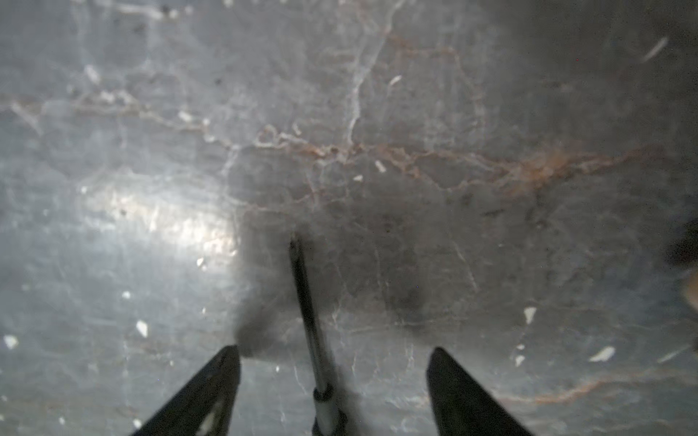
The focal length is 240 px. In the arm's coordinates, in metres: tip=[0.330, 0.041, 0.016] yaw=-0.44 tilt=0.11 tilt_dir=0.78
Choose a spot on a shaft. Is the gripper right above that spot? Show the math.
Shaft: at (305, 298)
Where the gripper would land: (331, 344)
Gap right in the picture ≈ -0.010 m
Gap up in the picture ≈ 0.023 m
Picture right, in the arm's axes = (cos(yaw), sin(yaw)) = (cos(-0.44), sin(-0.44)) = (0.905, -0.426)
Picture up, in the arm's axes = (-sin(yaw), cos(yaw)) = (0.426, 0.905)
Move = gap right × picture right + gap up × picture up = -0.010 × (0.905, -0.426) + 0.023 × (0.426, 0.905) = (0.001, 0.025) m
Target = tip + move = (0.330, 0.041) + (0.001, 0.025) = (0.331, 0.066) m
Distance to move = √(0.001² + 0.025²) = 0.025 m
Lined up (within 0.02 m)? 0.025 ≥ 0.02, so no
